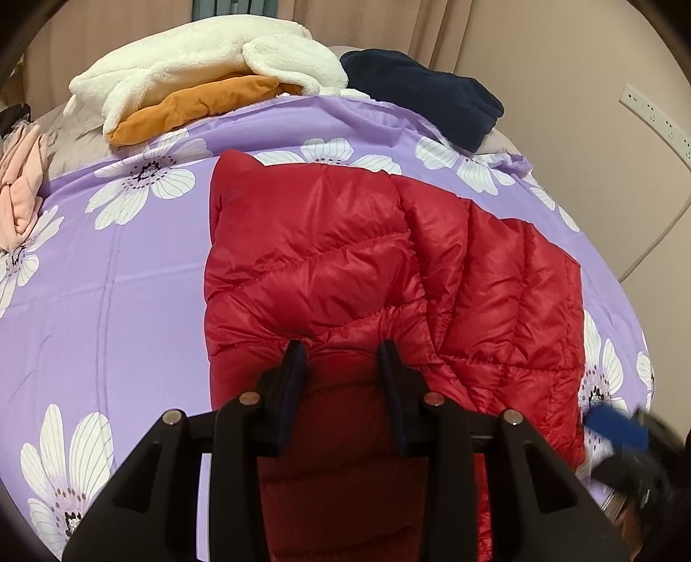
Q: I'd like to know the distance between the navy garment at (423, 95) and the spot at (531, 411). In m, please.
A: 0.497 m.
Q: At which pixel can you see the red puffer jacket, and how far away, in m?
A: (389, 260), 0.121 m
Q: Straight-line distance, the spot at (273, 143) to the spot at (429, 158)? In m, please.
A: 0.269 m.
